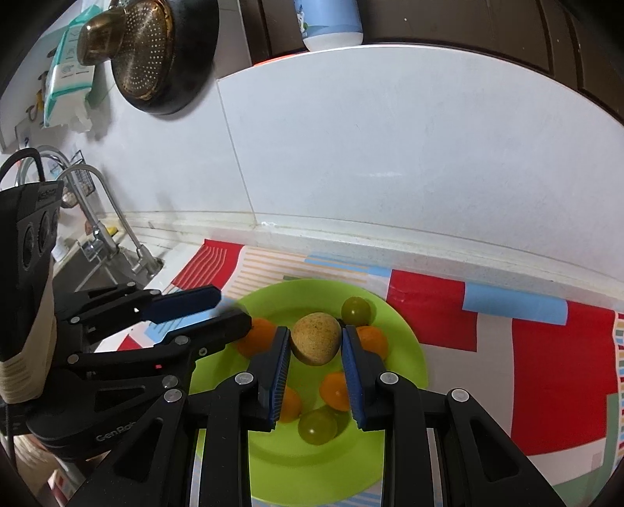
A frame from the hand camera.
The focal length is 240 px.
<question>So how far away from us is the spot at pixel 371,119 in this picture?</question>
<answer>17.6 cm</answer>
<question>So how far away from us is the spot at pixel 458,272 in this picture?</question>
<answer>22.7 cm</answer>
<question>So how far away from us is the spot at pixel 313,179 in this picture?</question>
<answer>24.5 cm</answer>
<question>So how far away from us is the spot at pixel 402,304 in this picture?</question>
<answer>23.5 cm</answer>
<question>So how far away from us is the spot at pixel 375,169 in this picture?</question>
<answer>21.0 cm</answer>
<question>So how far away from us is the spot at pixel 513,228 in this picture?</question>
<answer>18.0 cm</answer>
